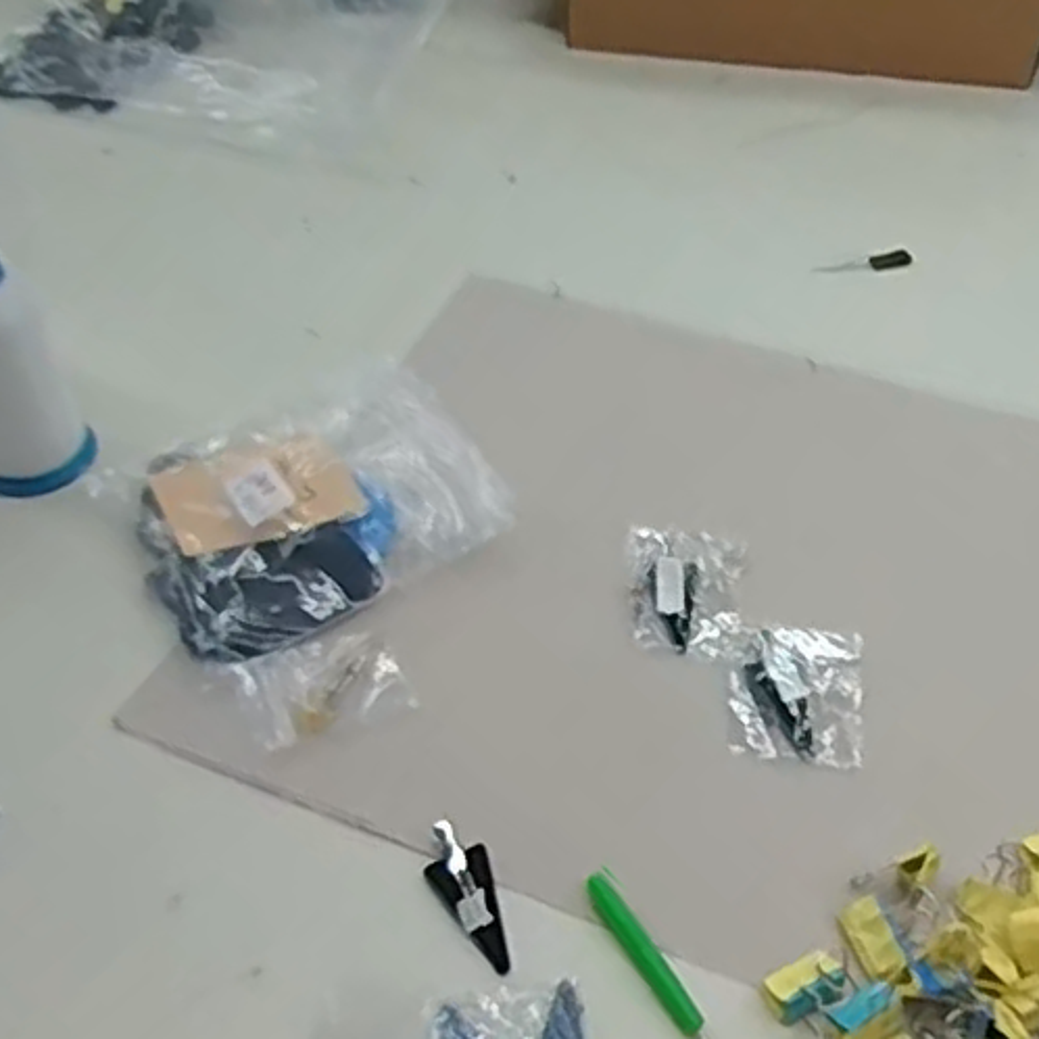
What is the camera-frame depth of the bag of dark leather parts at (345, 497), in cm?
57.1
